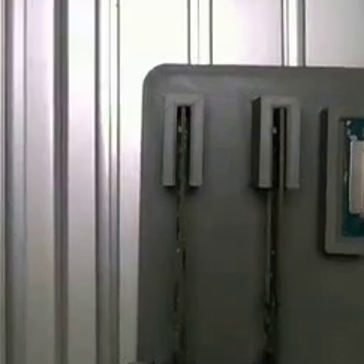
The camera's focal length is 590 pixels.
What is the depth value of pixel 217,29? Round it.
25 cm or so.
Work out how far the ram at pixel 182,273 is from the camera's viewpoint. Round it.
I'd say 24 cm.
Estimate the distance between the camera and pixel 125,183. Round it.
25 cm from the camera.
